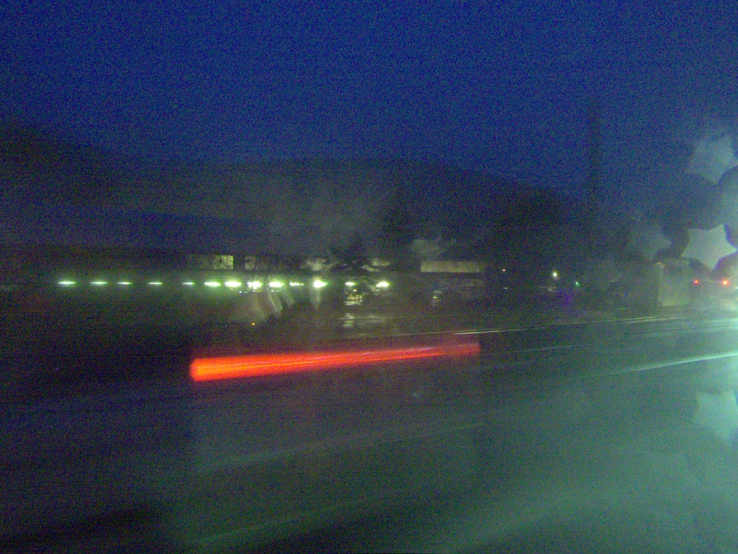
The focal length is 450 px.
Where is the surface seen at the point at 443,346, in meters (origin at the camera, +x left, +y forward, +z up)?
(-0.40, 2.45, -0.36)

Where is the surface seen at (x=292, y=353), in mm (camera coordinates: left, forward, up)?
(494, 2954, -474)

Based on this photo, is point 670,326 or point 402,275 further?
point 670,326

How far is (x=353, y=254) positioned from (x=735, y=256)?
38.1 meters

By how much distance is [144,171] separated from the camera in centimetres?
195

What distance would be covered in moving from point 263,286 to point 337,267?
393 millimetres

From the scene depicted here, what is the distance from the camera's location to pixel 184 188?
1993 millimetres

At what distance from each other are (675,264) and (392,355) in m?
89.6

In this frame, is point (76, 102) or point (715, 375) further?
point (715, 375)

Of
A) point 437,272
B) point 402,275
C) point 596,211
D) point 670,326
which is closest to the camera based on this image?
point 402,275

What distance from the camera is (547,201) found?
190 ft

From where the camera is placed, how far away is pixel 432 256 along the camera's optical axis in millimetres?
2623

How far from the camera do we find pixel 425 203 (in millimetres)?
2593

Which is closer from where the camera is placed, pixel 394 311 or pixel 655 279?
pixel 394 311

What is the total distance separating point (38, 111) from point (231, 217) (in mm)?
775

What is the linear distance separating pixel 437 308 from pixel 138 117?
169 centimetres

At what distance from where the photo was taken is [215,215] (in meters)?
2.11

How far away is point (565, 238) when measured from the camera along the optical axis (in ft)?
189

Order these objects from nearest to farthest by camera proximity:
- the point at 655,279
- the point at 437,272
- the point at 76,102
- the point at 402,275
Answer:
the point at 76,102 < the point at 402,275 < the point at 437,272 < the point at 655,279

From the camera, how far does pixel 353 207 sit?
235 cm

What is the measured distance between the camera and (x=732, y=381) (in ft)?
23.2

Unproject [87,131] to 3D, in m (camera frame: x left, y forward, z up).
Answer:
(1.06, 1.77, 0.53)

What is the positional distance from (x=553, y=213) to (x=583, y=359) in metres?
54.4
